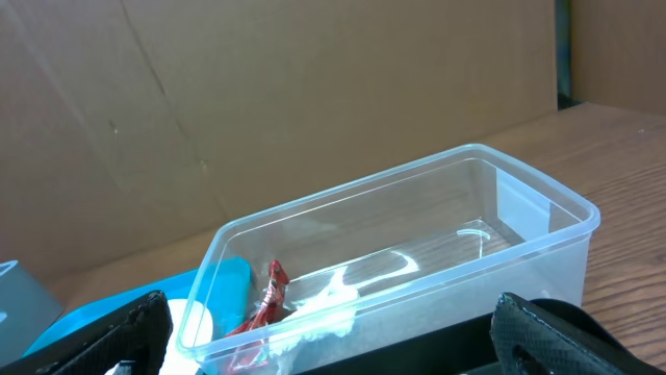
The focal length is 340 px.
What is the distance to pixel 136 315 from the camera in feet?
0.26

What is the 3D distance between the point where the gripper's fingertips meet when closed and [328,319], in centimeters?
15.7

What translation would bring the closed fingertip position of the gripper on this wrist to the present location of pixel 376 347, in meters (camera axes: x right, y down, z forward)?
(0.037, 0.092, 0.171)

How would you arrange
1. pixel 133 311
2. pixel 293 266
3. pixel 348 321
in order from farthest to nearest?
pixel 293 266, pixel 348 321, pixel 133 311

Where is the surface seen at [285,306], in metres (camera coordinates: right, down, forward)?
(-0.049, 0.134, 0.375)

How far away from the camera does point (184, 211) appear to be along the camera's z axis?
2.048 ft

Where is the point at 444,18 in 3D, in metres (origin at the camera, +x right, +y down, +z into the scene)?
(0.192, -0.281, 0.561)

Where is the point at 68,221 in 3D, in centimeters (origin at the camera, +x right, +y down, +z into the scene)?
(-46.9, 6.3, 59.8)

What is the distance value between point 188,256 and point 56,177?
0.853ft

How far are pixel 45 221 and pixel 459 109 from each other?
2.537 ft

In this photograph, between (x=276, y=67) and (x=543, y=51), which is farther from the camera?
(x=543, y=51)

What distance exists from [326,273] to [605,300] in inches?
10.84

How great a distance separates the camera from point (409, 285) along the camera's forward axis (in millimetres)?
237

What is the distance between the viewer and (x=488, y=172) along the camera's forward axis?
36.8 centimetres

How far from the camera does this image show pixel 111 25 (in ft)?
1.62

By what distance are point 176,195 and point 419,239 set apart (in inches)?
17.14

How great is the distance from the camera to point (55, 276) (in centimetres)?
63.7

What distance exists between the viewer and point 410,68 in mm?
584

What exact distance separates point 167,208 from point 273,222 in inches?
12.35

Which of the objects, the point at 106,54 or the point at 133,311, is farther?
the point at 106,54

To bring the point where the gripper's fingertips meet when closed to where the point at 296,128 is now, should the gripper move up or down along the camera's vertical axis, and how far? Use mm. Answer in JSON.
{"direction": "up", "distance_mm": 136}

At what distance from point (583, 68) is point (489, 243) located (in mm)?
479

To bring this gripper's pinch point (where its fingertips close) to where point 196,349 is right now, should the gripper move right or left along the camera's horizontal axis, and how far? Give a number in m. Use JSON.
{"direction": "left", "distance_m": 0.093}

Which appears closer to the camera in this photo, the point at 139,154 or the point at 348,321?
the point at 348,321

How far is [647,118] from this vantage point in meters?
0.52

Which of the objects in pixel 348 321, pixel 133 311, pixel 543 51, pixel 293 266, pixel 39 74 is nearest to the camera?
pixel 133 311

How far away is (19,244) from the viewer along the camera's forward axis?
60.1cm
